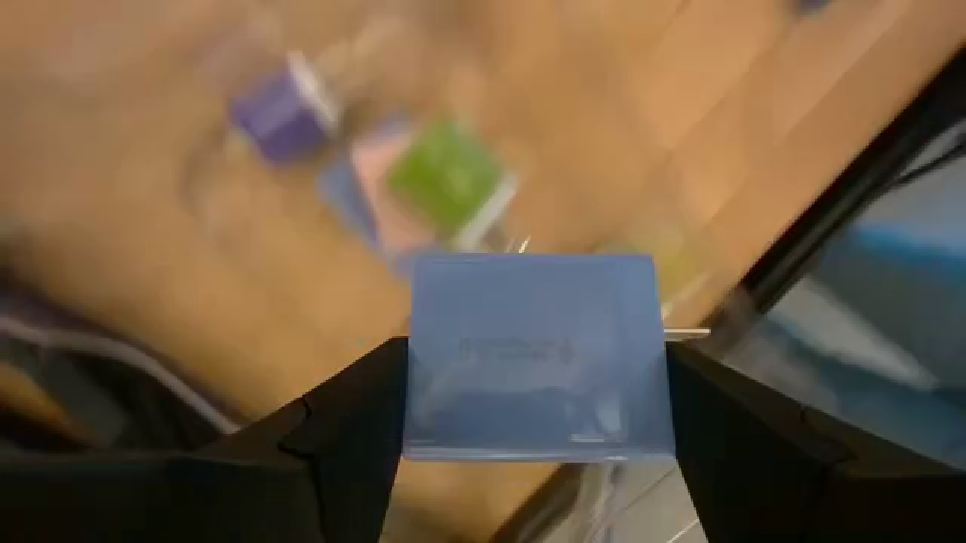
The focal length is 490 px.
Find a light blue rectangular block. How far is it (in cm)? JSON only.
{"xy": [538, 364], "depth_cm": 10.1}
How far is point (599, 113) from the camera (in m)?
0.245
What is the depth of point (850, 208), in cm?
29.5
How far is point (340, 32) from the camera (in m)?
0.208
